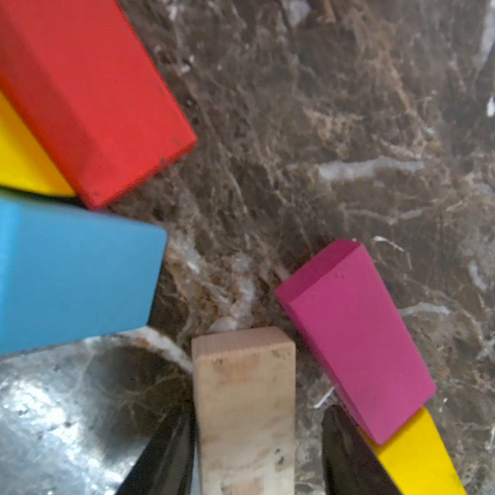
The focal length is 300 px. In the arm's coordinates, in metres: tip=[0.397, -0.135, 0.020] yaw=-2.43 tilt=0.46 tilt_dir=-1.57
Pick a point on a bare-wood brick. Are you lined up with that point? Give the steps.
Bare-wood brick: at (245, 421)
Where the gripper would land: (255, 421)
Offset right in the image ≈ -0.005 m
Offset up in the image ≈ 0.005 m
Image right, in the arm's axes = (cos(yaw), sin(yaw)) = (cos(-2.43), sin(-2.43)) = (-0.757, -0.653)
Image up, in the arm's axes = (-sin(yaw), cos(yaw)) = (0.653, -0.757)
Move = offset right * image right + offset up * image up = -0.005 * (-0.757, -0.653) + 0.005 * (0.653, -0.757) = (0.007, -0.001) m
Target = tip + move = (0.397, -0.135) + (0.007, -0.001) = (0.404, -0.136) m
Length of the move = sqrt(0.007^2 + (-0.001)^2) = 0.007 m
Lined up (within 0.02 m)? 0.007 < 0.02, so yes
